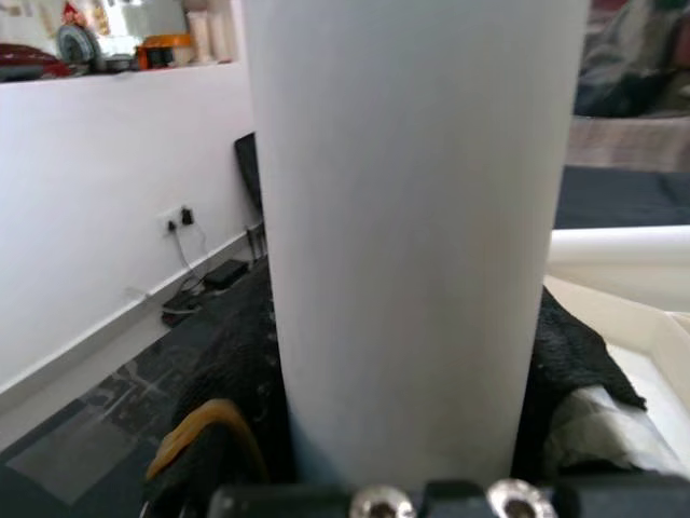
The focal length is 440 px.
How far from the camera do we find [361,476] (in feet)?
0.198

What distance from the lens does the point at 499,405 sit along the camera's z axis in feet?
0.199

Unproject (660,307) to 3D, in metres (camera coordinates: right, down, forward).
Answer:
(0.229, 0.037, 0.320)

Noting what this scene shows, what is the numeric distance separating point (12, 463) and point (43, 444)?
0.048ft

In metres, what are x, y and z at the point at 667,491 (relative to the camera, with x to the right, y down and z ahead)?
(0.042, 0.031, 0.057)

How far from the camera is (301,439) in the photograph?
0.064m

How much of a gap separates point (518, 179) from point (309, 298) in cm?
3.2

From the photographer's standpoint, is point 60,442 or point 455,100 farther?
point 60,442

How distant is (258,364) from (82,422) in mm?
251

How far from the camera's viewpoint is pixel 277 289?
0.200ft

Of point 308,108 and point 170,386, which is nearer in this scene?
point 308,108

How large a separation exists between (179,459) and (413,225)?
0.050m

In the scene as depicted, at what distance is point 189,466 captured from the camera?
0.216 feet

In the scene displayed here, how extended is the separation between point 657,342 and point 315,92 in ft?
1.034

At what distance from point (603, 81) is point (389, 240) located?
3.811 ft

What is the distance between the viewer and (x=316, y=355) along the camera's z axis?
5.9 cm

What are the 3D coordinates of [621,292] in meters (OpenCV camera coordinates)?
(0.206, 0.027, 0.328)

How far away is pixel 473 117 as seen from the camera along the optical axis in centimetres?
5.1

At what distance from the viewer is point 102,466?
8.97 inches

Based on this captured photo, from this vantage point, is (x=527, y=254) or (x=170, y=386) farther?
(x=170, y=386)

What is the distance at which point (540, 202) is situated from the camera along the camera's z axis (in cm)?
5.9
